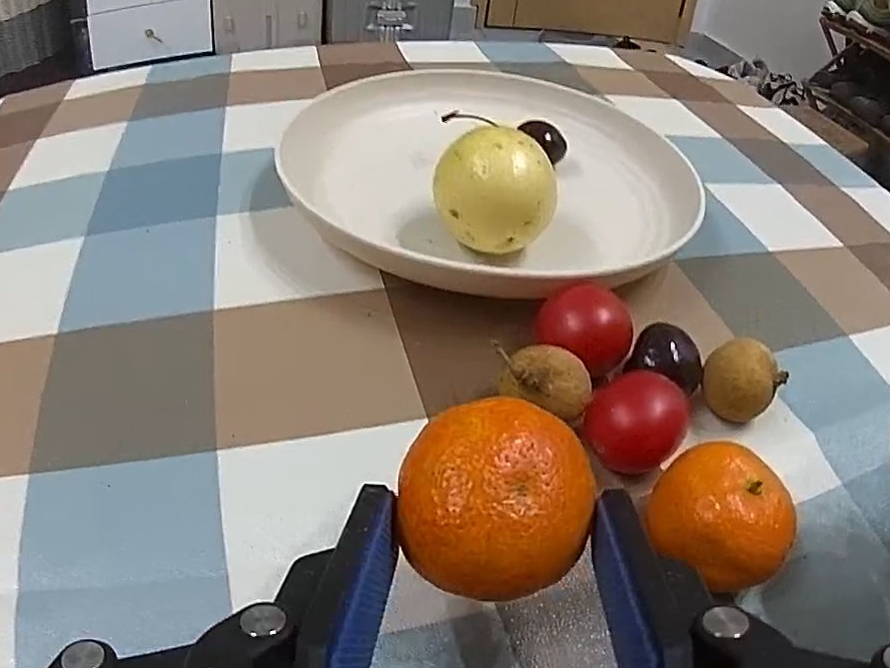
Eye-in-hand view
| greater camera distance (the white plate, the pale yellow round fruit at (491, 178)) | The white plate |
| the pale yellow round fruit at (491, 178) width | 4.7 centimeters |
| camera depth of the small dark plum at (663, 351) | 19.5 centimeters |
